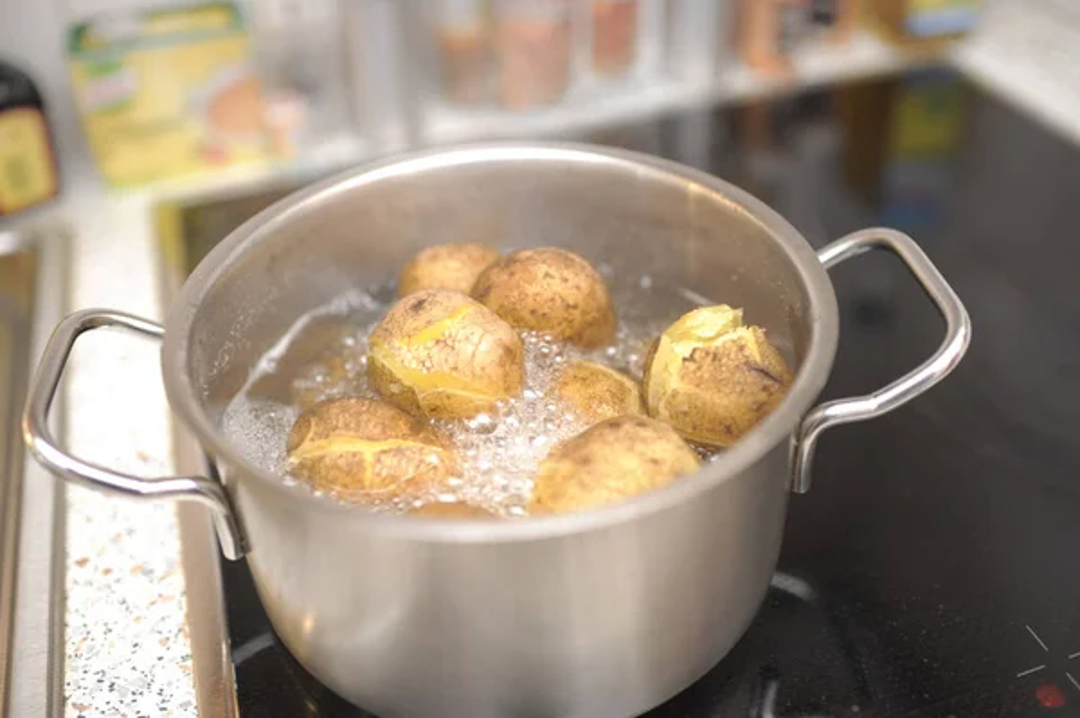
How far is the pot handle at (908, 380) to the potato at (611, 465) (metres)?
Somewhere around 0.099 m.

What's the camera depth reading for the pot handle at (908, 380) (metres)?
I'd estimate 0.525 m.

Say the depth of the potato at (611, 465). Answer in metres.
0.508 m, roughly.

